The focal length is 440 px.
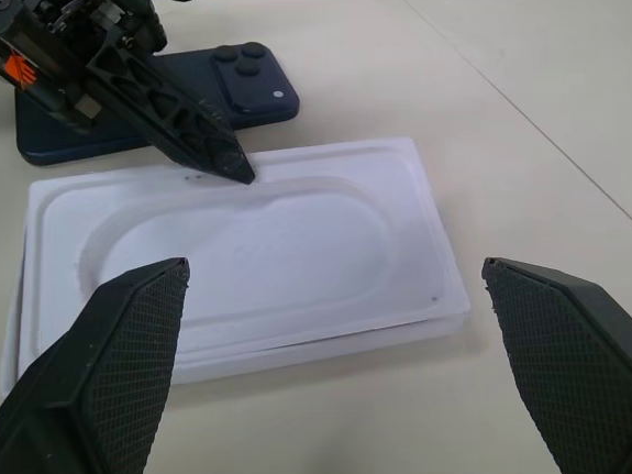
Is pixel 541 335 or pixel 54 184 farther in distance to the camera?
pixel 54 184

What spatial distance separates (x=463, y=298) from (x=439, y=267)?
17mm

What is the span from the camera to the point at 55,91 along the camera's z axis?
0.166 m

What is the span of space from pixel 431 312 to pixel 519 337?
3.89 inches

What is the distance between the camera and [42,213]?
7.15 inches

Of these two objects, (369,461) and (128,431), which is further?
(369,461)

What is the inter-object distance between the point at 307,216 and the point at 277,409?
8.7cm

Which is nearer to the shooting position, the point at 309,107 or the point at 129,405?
the point at 129,405

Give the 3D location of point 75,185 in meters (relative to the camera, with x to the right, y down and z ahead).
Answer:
(-0.107, -0.023, 0.188)

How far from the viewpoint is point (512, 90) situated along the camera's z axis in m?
0.305

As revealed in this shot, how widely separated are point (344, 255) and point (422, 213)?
0.145ft

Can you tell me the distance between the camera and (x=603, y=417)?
0.064 m

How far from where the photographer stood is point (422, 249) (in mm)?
200

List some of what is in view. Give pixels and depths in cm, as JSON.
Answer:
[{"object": "phone", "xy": [200, 76], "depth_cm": 27.5}]

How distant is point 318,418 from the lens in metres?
0.157

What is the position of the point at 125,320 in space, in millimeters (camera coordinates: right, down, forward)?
(-30, 13, 67)

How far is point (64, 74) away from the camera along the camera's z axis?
0.165 meters

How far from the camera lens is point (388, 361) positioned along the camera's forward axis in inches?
6.81
